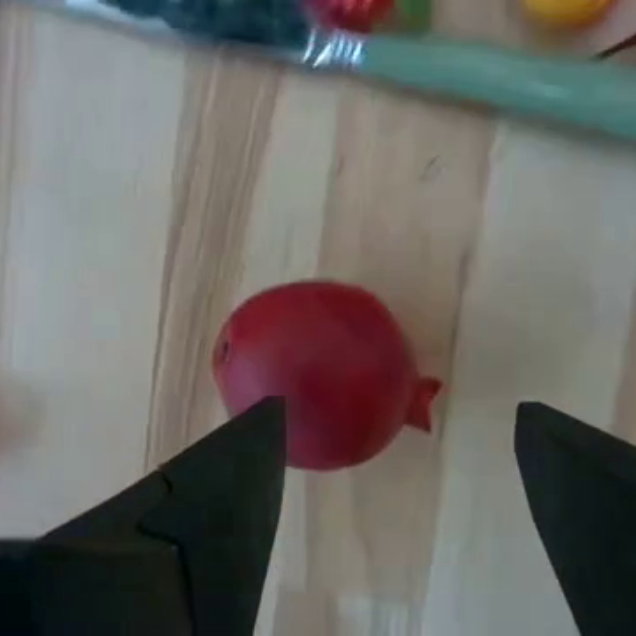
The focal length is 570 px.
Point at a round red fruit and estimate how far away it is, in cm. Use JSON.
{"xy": [318, 375], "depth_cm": 12.3}
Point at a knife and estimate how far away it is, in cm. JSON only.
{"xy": [557, 92], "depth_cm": 14.4}
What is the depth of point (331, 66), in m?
0.15
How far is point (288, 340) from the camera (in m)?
0.12
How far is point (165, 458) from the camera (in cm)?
16.5
